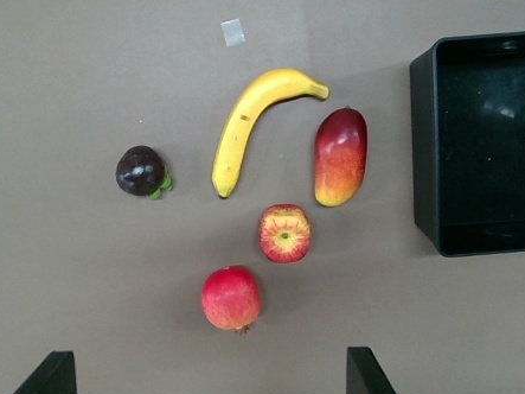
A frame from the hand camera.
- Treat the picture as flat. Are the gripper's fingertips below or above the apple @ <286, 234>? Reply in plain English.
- In the picture, the gripper's fingertips are below the apple @ <286, 234>.
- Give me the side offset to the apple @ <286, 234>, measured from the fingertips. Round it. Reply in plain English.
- Seen from the wrist camera, the apple @ <286, 234> is offset from the fingertips by 6 cm right.
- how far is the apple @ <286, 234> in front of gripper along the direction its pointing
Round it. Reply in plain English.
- Only counting the approach direction, the apple @ <286, 234> is forward of the fingertip plane by 39 cm.
